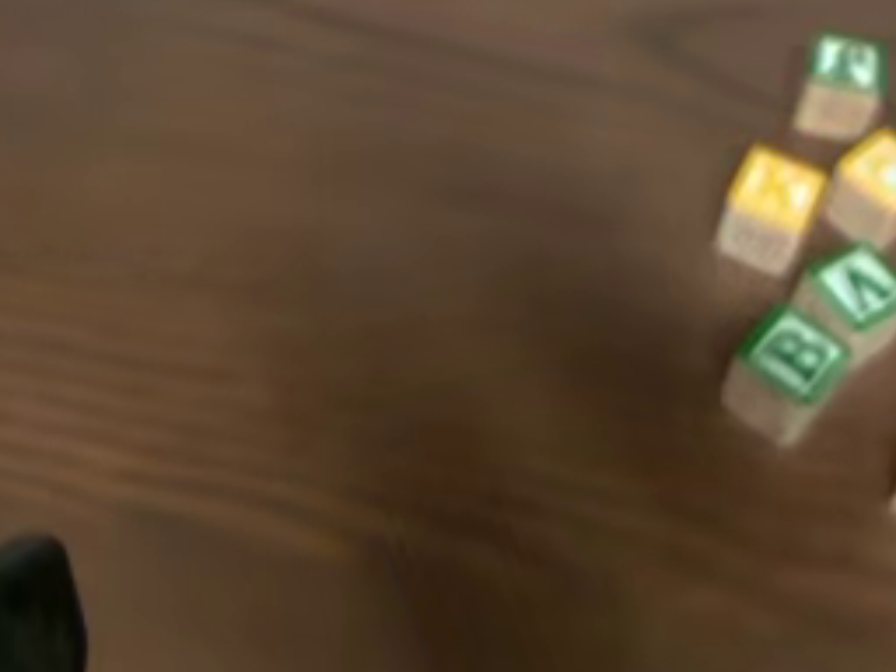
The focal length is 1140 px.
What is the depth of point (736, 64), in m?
0.503
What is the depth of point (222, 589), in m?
0.344
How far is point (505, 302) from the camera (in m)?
0.417
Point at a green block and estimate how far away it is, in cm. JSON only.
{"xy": [799, 358], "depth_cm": 38.0}
